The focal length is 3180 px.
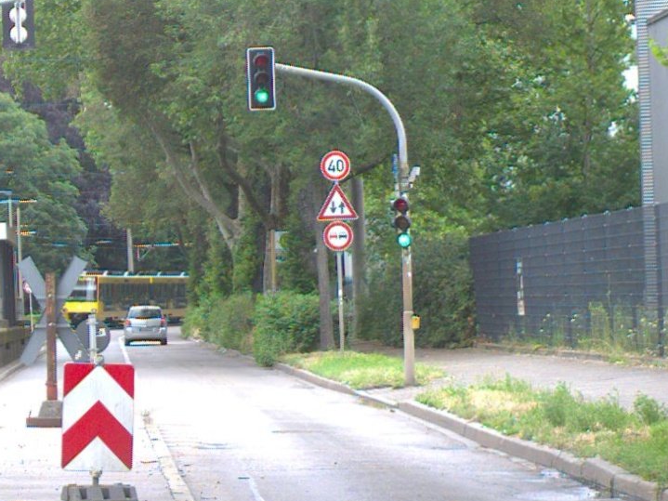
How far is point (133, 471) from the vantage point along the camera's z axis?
22157 millimetres

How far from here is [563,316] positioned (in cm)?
6593

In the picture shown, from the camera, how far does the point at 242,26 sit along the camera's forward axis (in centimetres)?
6686

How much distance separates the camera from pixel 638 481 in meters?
26.5

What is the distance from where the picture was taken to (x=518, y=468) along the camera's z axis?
30.0 m

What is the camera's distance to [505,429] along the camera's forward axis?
1410 inches

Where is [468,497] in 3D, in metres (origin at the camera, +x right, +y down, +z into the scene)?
(1.08, 1.97, 25.63)

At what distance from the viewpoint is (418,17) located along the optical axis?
67.8 metres

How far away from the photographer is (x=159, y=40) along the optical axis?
7710cm

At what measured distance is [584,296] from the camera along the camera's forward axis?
62.4 metres
